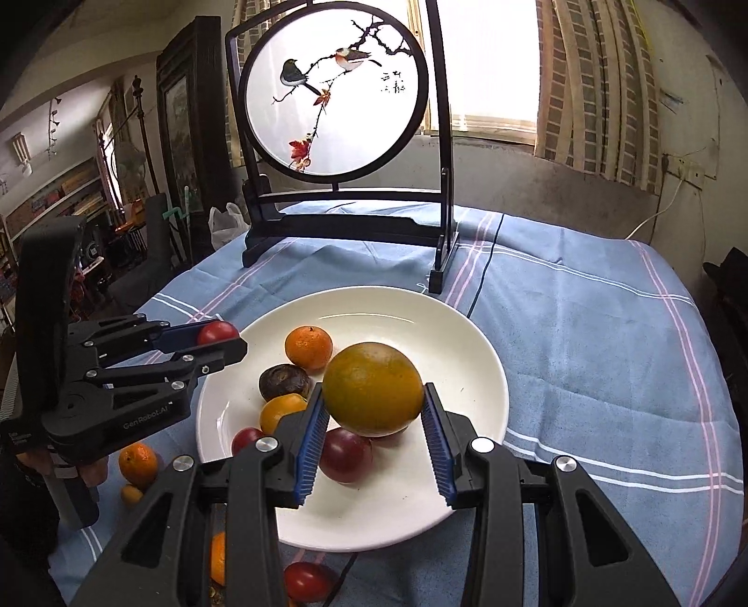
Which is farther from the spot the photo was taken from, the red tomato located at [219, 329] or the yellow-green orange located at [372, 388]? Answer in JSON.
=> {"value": "red tomato"}
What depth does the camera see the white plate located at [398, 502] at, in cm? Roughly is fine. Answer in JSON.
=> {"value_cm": 16}
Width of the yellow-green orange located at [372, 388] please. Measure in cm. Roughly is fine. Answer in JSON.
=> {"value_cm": 4}
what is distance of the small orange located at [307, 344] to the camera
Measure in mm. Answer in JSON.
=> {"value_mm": 243}
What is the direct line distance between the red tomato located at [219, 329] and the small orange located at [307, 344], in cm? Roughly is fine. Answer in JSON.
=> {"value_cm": 8}
